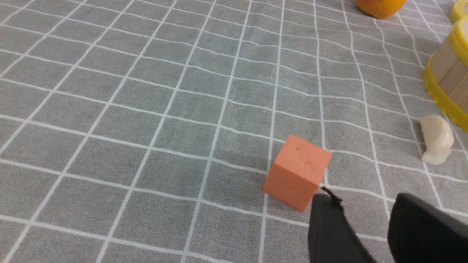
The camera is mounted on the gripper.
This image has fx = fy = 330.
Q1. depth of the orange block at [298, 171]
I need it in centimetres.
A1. Relative to the camera, the orange block at [298, 171] sits at a depth of 22.6 cm.

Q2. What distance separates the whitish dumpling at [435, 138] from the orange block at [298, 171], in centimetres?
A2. Taking depth into account, the whitish dumpling at [435, 138] and the orange block at [298, 171] are 16.7 cm apart.

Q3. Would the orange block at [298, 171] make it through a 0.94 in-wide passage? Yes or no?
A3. no

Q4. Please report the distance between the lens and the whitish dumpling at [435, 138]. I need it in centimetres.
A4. Looking through the camera, the whitish dumpling at [435, 138] is about 31.0 cm away.

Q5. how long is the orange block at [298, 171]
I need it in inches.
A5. The object referred to as the orange block at [298, 171] is roughly 1.9 in long.

